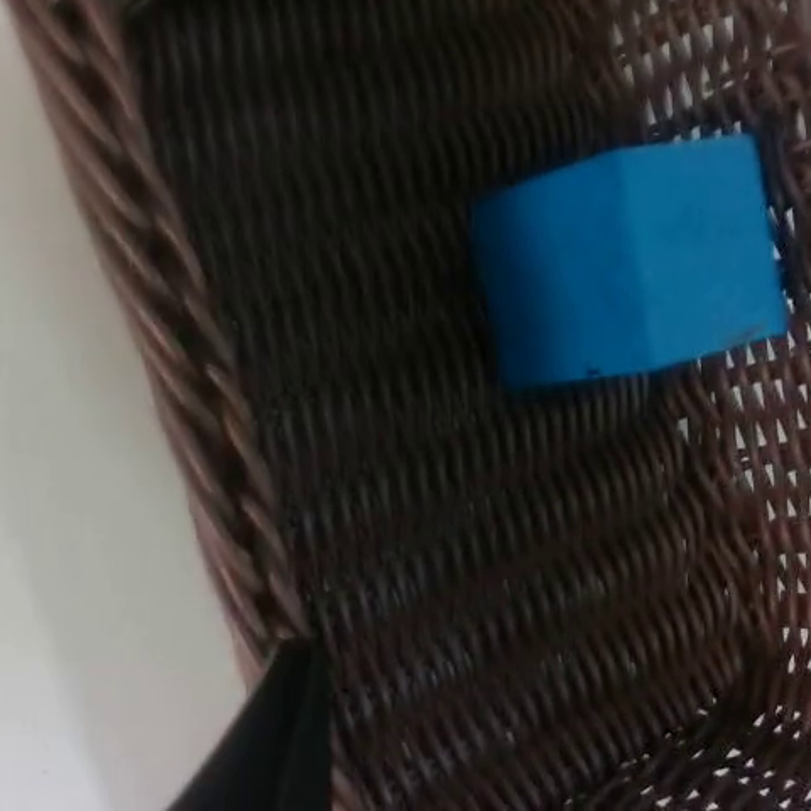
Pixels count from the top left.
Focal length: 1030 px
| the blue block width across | 49 mm |
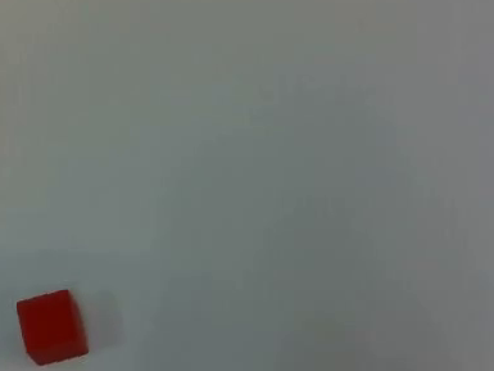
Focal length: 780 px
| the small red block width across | 31 mm |
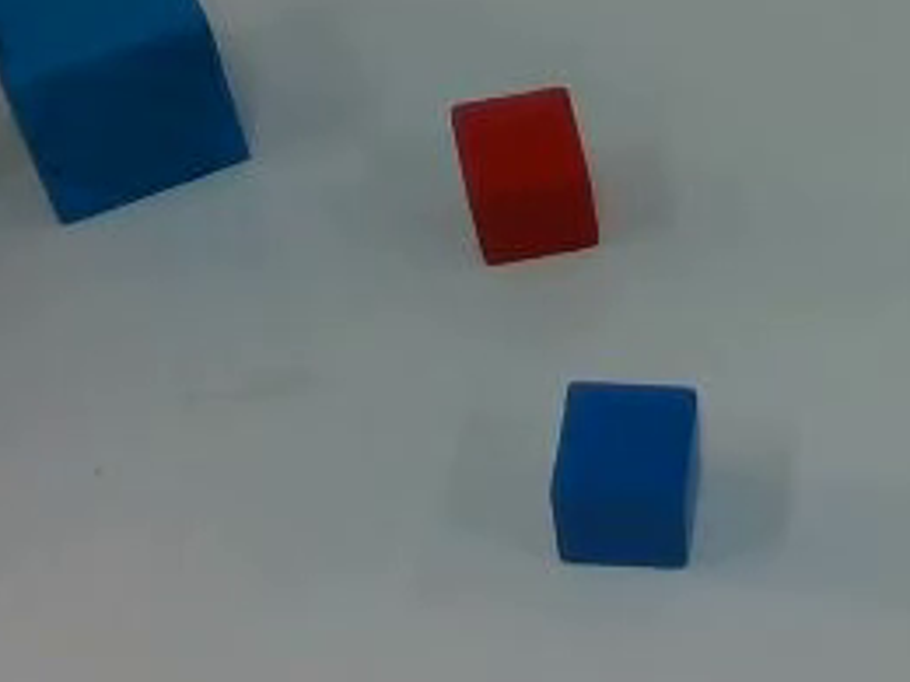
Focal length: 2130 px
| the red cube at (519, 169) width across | 29 mm |
